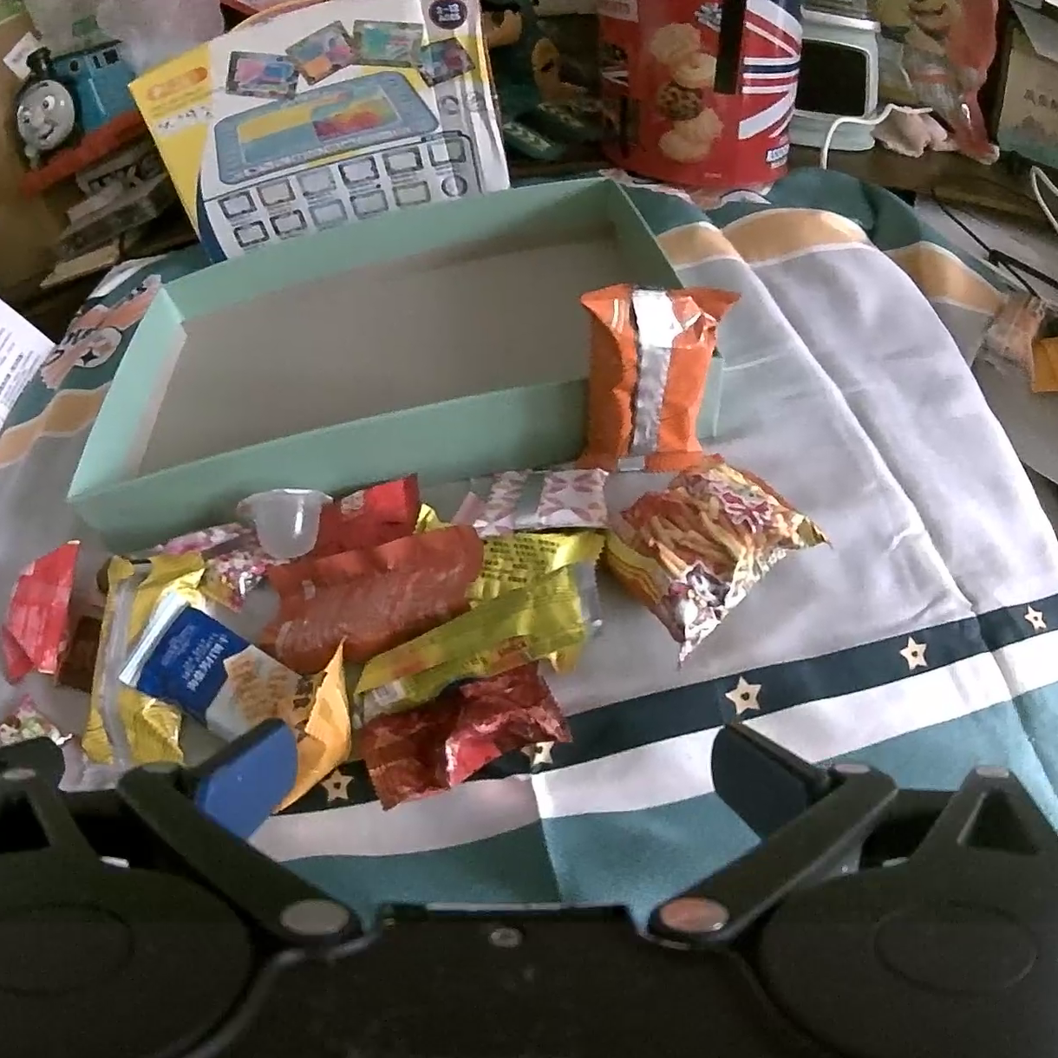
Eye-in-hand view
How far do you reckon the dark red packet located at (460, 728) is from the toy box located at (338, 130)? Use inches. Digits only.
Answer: 19.9
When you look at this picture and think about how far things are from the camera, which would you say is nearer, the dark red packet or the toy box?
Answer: dark red packet
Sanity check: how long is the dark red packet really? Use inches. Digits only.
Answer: 3.2
